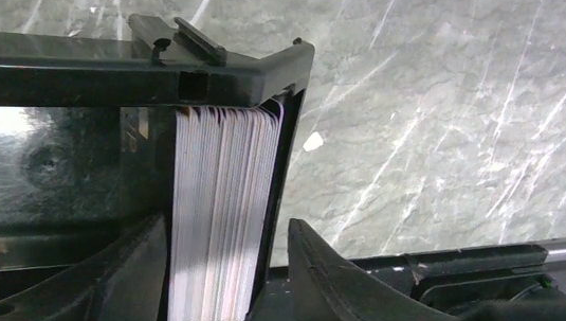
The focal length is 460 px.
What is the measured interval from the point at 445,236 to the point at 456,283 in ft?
0.13

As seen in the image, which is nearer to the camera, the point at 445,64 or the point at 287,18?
the point at 287,18

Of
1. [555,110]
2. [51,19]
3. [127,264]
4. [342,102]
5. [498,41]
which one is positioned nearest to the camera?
[127,264]

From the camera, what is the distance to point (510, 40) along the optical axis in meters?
0.25

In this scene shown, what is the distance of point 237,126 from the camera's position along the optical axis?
12.7 centimetres

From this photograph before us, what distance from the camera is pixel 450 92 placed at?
245mm

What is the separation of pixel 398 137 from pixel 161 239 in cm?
14.9

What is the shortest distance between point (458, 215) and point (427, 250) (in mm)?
28

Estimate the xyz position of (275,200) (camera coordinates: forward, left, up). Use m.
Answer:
(0.146, 0.003, -0.013)

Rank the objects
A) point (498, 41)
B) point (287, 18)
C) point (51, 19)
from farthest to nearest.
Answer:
point (498, 41) > point (287, 18) > point (51, 19)

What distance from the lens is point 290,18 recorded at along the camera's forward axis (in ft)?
0.63

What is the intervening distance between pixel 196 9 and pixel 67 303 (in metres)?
0.13

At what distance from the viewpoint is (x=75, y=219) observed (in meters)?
0.18

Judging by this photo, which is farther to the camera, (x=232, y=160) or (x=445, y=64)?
(x=445, y=64)

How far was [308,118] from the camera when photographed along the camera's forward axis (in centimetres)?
21.6

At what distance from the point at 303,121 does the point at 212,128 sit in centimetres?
9.6

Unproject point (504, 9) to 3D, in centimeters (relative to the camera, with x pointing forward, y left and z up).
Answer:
(23.5, -10.8, 7.4)

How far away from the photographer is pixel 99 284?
3.38 inches

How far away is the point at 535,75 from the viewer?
0.27 m

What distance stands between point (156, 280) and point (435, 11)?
173 millimetres

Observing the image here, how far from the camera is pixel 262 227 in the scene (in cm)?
14.9

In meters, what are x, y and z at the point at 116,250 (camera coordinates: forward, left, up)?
(0.107, 0.040, -0.022)

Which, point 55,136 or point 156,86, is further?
point 55,136
